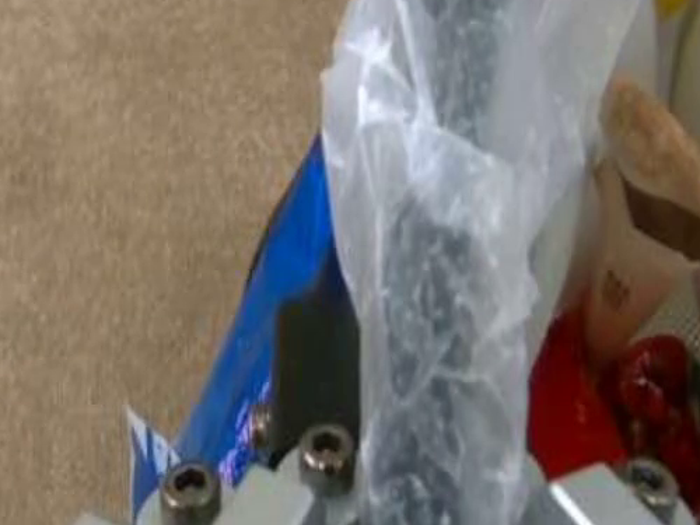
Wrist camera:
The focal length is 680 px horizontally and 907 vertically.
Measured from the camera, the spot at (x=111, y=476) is 39.8 centimeters away.
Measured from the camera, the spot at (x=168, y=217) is 45.8 centimeters away.
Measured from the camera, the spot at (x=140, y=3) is 50.9 centimeters away.
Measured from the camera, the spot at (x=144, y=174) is 46.5 centimeters away.
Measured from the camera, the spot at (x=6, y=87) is 46.6 centimeters away.
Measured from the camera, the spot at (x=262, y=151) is 48.6 centimeters away.
